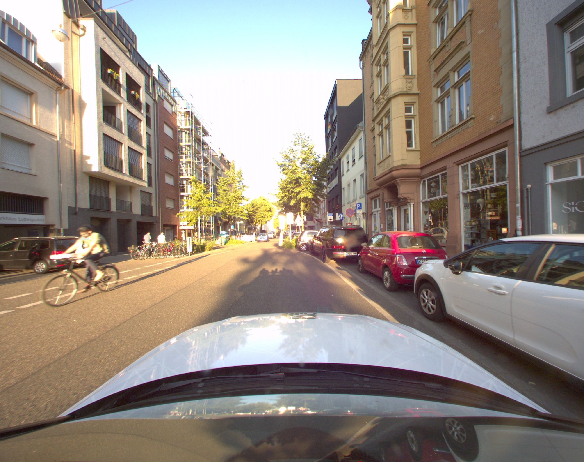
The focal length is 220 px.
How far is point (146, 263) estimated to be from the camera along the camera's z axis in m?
12.4

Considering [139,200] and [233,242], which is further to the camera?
[233,242]

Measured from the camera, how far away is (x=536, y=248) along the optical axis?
2265 mm

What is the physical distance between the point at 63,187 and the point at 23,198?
1.95m

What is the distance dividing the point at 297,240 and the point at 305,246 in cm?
402

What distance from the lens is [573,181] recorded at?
596 cm

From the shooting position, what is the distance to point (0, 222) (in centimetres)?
1028

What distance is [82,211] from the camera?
561 inches

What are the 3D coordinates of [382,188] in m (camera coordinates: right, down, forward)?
(5.11, -2.43, 12.94)

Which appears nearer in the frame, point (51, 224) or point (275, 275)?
point (275, 275)

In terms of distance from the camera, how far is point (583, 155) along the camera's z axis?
497cm

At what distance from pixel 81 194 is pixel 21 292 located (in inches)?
414

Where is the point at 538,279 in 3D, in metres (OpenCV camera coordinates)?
(2.37, 0.48, 2.13)

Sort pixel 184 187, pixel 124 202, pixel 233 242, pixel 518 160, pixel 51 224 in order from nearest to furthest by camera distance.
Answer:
pixel 518 160
pixel 51 224
pixel 124 202
pixel 233 242
pixel 184 187

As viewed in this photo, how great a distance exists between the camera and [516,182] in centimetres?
623

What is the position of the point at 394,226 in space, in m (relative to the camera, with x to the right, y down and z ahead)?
(5.91, -0.20, 13.14)

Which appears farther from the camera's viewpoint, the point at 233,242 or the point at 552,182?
the point at 233,242

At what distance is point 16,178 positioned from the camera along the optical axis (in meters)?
10.8

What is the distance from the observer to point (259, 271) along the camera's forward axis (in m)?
8.20

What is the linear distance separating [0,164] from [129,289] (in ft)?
35.6

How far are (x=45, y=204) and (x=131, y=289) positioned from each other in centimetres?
1146

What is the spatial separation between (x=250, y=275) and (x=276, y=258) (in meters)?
4.65

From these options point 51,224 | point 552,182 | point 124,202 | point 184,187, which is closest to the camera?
point 552,182
